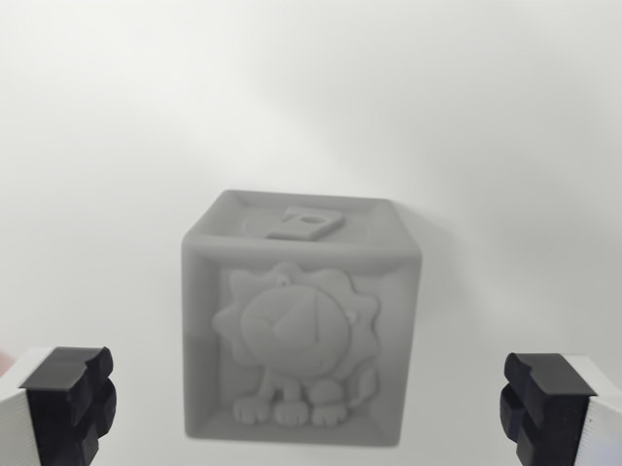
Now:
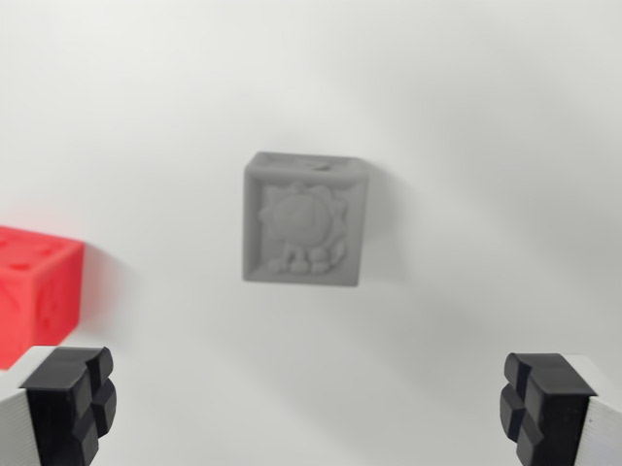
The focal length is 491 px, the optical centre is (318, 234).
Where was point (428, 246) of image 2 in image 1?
[498, 337]
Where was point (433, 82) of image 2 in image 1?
[518, 75]
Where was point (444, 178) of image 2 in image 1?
[529, 231]
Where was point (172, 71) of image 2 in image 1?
[78, 58]
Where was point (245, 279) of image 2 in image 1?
[190, 434]
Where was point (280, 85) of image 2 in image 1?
[260, 82]
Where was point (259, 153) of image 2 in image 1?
[224, 196]
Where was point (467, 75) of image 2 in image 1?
[576, 64]
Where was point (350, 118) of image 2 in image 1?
[377, 137]
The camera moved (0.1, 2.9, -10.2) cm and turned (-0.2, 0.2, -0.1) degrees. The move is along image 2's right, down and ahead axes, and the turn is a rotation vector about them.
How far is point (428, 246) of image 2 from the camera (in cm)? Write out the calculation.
Same point in image 1: (498, 337)
Lens distortion: small
With the camera's turn undone = (498, 337) rotated by (0.2, -0.2, 0.1) degrees = (496, 335)
Shift in y = 335 - 246 = 89 px
Pixels from centre = 335 - 234 = 101 px
Depth = (focal length * move down - pixels from centre * move ahead) / shift = (491 * 2.9 - 101 * (-10.2)) / 89 = (1423.9 - (-1030.2)) / 89 = 2454.1 / 89 = 27.6 cm
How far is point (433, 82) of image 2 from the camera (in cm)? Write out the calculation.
Same point in image 1: (518, 75)
Lens distortion: small
With the camera's turn undone = (518, 75) rotated by (0.2, -0.2, 0.1) degrees = (517, 74)
Shift in x = 517 - 433 = 84 px
Pixels from centre = 517 - 318 = 199 px
Depth = (focal length * move right - pixels from centre * move ahead) / shift = (491 * 0.1 - 199 * (-10.2)) / 84 = (49.1 - (-2029.8)) / 84 = 2078.9 / 84 = 24.7 cm
